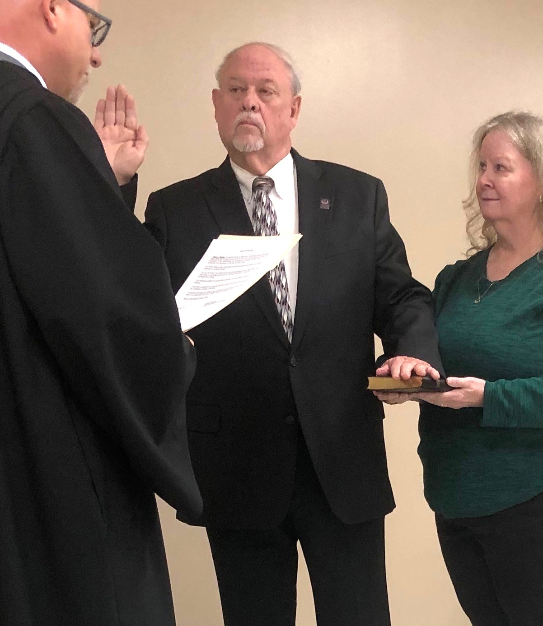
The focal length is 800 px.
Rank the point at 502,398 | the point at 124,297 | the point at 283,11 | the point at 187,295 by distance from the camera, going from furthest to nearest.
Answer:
1. the point at 283,11
2. the point at 502,398
3. the point at 187,295
4. the point at 124,297

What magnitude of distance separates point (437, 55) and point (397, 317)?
5.06 ft

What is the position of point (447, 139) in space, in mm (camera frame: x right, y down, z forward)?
(669, -660, 3046)

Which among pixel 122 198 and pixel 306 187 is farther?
pixel 306 187

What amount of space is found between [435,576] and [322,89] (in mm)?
1819

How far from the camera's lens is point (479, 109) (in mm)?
3120

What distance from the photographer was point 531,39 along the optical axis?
128 inches

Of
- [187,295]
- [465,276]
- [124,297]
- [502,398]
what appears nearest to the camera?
[124,297]

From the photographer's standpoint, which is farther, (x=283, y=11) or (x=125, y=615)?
(x=283, y=11)

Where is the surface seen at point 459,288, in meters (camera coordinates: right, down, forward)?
(0.48, -0.06, 2.06)

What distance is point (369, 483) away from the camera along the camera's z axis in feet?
5.93

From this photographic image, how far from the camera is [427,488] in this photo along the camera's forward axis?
1.98 meters

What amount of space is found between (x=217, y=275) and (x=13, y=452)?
47 cm

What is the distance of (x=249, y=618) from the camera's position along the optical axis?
185cm

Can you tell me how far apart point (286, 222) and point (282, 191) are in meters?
0.08

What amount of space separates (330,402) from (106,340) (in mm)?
811

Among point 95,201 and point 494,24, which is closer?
point 95,201

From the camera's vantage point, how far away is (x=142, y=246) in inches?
46.0

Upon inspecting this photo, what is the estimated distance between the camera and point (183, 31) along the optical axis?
8.26 feet

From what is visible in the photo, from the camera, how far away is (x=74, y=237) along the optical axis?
1.11 m

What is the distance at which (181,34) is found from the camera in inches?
99.0

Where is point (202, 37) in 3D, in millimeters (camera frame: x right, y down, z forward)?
(-223, -888, 2549)

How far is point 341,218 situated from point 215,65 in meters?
0.93
